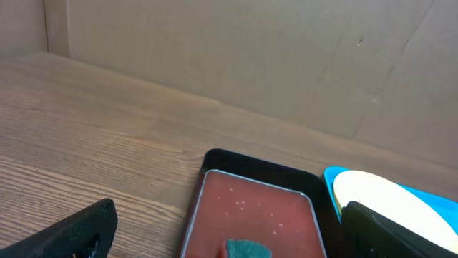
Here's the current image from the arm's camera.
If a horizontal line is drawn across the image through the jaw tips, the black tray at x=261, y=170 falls above it.
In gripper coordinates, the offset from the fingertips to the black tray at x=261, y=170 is 5.0 cm right, 14.5 cm down and 22.7 cm forward.
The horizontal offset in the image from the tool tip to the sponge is 1.8 cm right.
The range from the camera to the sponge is 24.4 cm.
